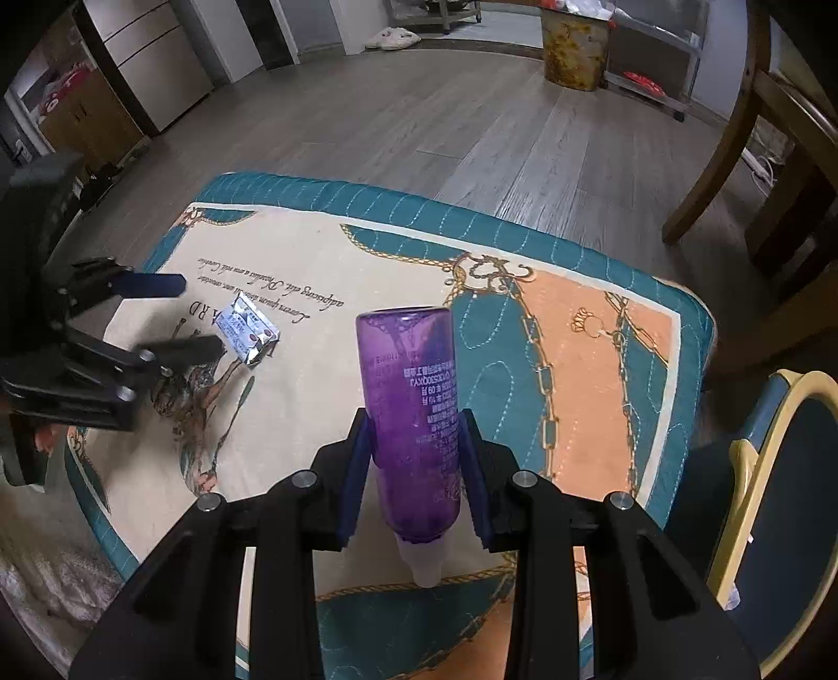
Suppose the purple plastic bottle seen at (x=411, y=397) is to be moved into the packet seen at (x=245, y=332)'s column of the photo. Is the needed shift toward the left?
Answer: yes
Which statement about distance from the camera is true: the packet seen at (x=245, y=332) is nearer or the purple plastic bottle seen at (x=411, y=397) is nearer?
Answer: the purple plastic bottle is nearer
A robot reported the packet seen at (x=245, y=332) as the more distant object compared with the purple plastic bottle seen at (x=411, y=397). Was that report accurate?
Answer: yes
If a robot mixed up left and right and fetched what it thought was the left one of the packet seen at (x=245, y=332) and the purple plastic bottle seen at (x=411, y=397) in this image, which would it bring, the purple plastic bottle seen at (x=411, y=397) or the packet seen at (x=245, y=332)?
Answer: the purple plastic bottle
